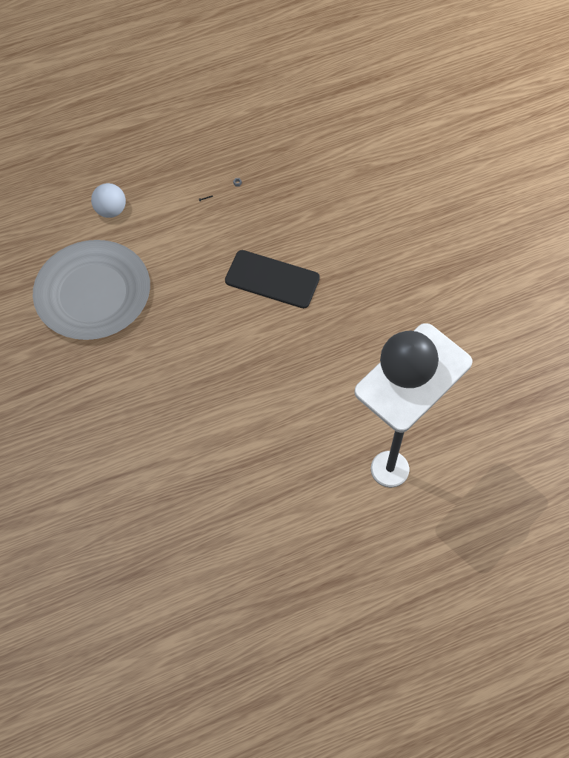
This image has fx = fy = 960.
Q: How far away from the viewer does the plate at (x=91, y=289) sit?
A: About 1.55 metres.
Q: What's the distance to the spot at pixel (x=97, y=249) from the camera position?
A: About 1.57 metres.
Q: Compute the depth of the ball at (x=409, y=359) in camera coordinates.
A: About 1.07 metres.
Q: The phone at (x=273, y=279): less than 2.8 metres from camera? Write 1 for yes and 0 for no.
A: 1
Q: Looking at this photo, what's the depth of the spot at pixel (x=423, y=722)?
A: About 1.25 metres.
